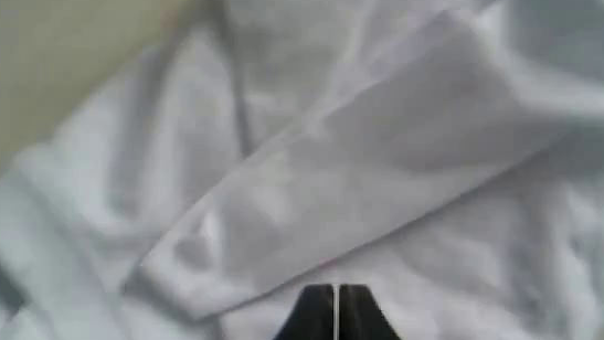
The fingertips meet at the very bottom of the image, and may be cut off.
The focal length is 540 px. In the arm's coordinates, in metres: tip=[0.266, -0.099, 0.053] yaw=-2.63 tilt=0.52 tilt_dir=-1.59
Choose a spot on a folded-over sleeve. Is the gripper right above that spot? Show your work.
Folded-over sleeve: at (348, 177)
Going straight down, the gripper lands at: (282, 289)
Gap right in the image ≈ 0.025 m
Gap up in the image ≈ 0.040 m
Image right, in the arm's axes = (cos(yaw), sin(yaw)) = (cos(-2.63), sin(-2.63)) = (-0.872, -0.490)
Image up, in the arm's axes = (-sin(yaw), cos(yaw)) = (0.490, -0.872)
Move = gap right × image right + gap up × image up = 0.025 × (-0.872, -0.490) + 0.040 × (0.490, -0.872) = (-0.002, -0.047) m
New position = tip + move = (0.266, -0.099) + (-0.002, -0.047) = (0.264, -0.146) m
Length of the move = √((-0.002)² + (-0.047)²) = 0.047 m
Lined up (within 0.02 m)? 0.047 ≥ 0.02, so no
